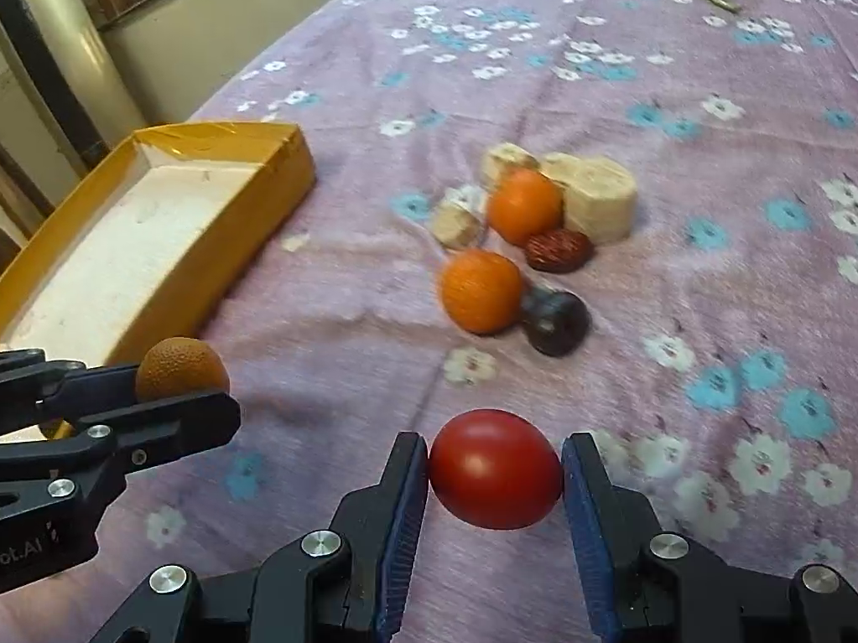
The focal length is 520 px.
(1) Does the red tomato at (494,471) fall short of being as far from the camera as the dark fruit at (555,319)?
A: yes
B: no
Solution: A: yes
(2) A horizontal line sweeps up the photo from the bottom edge. Which of the red tomato at (494,471) or the dark fruit at (555,319) does it touch first?
A: the dark fruit
B: the red tomato
Solution: B: the red tomato
(3) If you moved straight from the lens to each object at the same pace, which trip, to the dark fruit at (555,319) or the red tomato at (494,471), would be quicker?
A: the dark fruit
B: the red tomato
Solution: B: the red tomato
